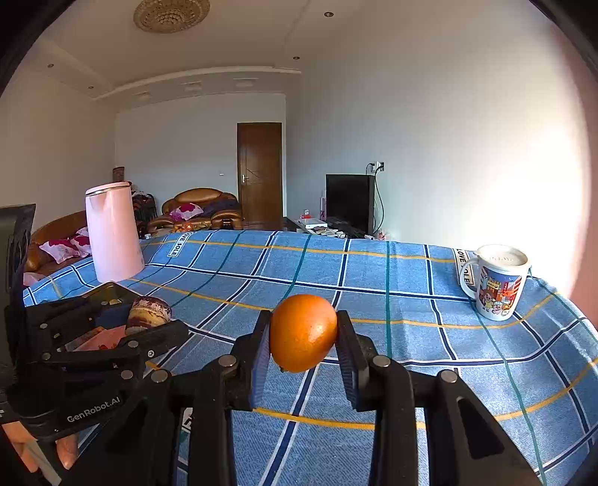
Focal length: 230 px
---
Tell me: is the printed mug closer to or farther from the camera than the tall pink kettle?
closer
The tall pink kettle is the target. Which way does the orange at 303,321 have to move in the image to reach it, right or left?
left
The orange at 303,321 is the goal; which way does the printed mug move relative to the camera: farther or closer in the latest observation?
closer
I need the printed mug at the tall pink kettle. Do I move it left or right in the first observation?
left
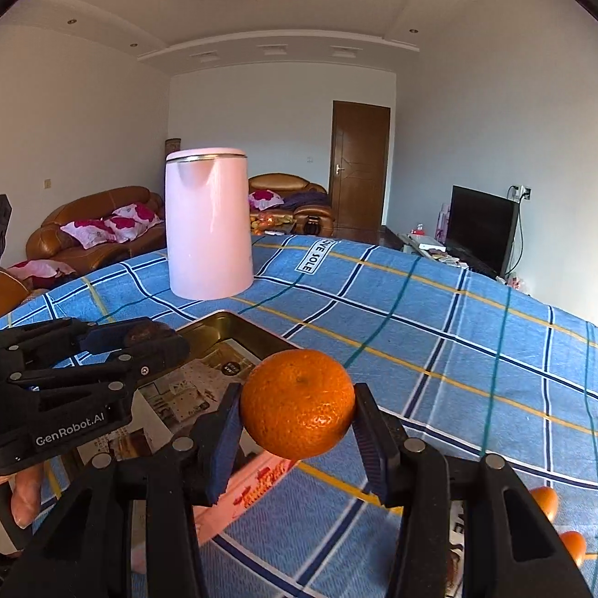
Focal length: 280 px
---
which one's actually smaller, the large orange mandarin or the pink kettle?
large orange mandarin
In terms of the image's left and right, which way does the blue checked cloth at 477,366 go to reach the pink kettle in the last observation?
left
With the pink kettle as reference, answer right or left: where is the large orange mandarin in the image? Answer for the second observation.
right
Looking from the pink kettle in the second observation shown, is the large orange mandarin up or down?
down
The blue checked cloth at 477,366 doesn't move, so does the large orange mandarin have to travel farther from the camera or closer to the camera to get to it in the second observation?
farther
